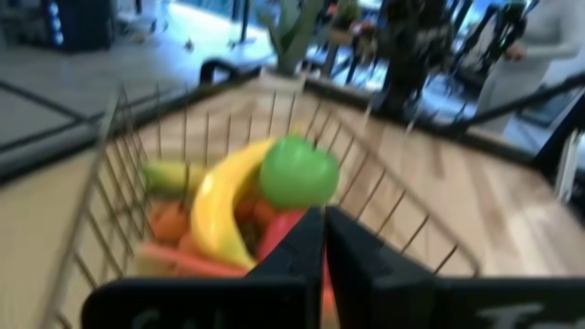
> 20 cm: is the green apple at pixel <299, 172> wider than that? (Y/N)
N
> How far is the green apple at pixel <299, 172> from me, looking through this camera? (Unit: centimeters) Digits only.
27.3
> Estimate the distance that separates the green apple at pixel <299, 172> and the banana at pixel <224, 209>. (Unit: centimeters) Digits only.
7.5
